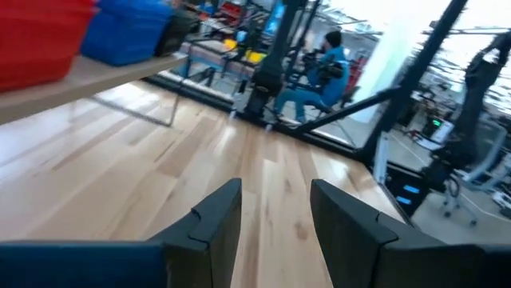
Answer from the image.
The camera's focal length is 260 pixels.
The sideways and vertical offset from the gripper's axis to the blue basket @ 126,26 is 142 mm to the left and 80 mm up.
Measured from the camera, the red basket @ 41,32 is 162 mm away.
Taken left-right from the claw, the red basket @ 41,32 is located 147 mm to the left.
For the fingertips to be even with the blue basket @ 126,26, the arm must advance 186 mm.
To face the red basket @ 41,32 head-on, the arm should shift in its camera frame up.
